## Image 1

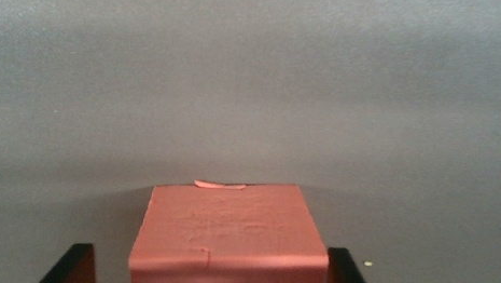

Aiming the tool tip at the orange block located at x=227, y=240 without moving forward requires 7 mm to the right and 25 mm up.
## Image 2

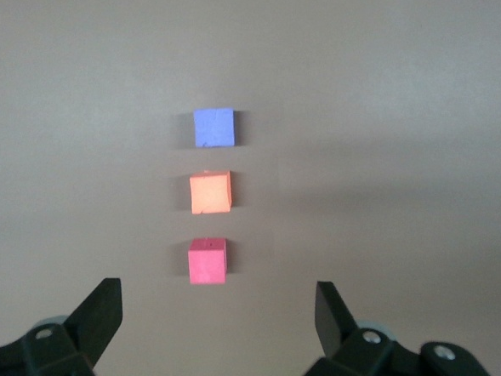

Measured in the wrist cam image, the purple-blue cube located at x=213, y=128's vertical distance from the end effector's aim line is 104 mm up.
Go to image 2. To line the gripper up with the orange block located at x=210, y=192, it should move 38 mm to the left and 3 mm up.
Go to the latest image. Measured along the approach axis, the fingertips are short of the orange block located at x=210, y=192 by 367 mm.
